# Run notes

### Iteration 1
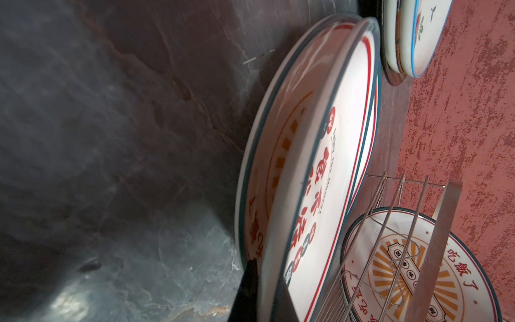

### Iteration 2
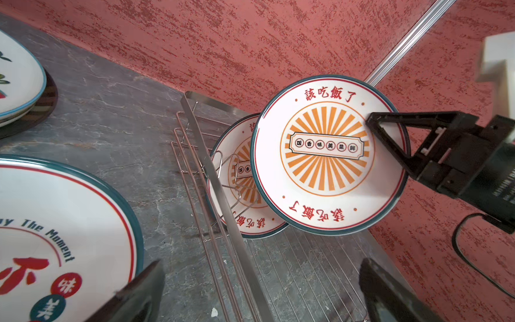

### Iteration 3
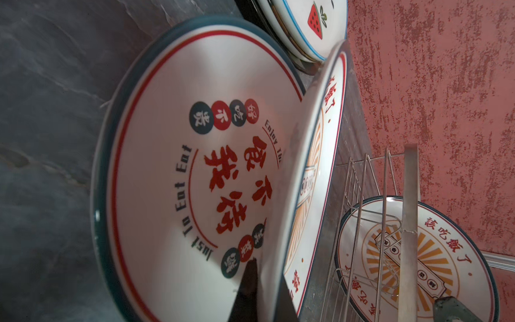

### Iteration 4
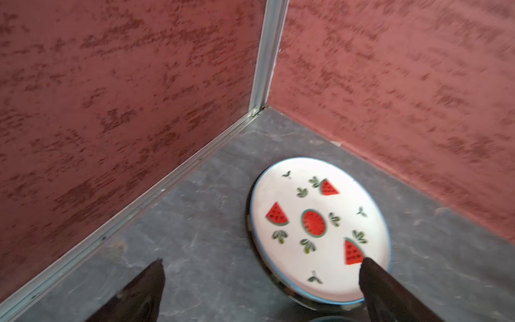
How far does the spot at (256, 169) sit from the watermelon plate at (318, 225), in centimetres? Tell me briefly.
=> Looks like 15 cm.
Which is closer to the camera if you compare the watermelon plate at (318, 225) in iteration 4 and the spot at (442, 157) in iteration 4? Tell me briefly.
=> Closer: the watermelon plate at (318, 225) in iteration 4
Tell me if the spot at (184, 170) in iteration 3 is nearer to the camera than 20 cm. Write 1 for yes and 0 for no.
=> 1
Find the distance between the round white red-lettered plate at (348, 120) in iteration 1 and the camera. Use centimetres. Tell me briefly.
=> Its depth is about 17 cm.
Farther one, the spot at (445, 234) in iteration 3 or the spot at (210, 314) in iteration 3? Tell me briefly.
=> The spot at (445, 234) in iteration 3 sits farther back.
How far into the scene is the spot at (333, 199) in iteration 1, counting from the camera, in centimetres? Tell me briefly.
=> I'd estimate 20 cm.
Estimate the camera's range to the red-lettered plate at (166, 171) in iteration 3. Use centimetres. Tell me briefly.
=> 10 cm, roughly.
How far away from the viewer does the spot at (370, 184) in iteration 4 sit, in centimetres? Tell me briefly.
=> It's about 41 cm away.
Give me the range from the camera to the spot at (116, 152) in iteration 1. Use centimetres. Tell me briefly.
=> Around 7 cm.
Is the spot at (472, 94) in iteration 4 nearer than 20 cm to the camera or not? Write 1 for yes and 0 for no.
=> 0
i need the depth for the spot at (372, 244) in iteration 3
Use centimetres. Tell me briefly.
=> The camera is 27 cm from the spot at (372, 244) in iteration 3.
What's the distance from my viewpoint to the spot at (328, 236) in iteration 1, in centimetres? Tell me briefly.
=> That's 20 cm.
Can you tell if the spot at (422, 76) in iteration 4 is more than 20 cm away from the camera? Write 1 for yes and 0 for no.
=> 1
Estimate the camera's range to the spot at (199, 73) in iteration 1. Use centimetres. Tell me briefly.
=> Looks like 9 cm.
